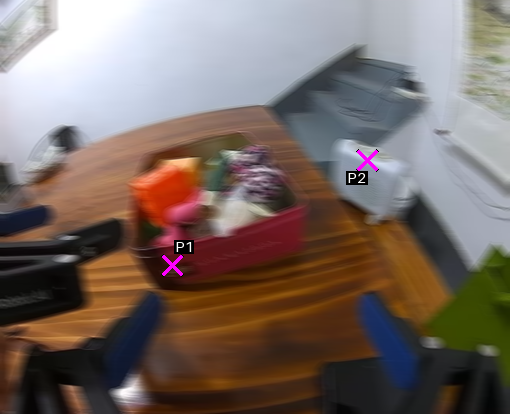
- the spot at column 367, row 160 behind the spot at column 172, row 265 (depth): 16.7 in
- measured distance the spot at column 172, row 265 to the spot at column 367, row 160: 24.4 in
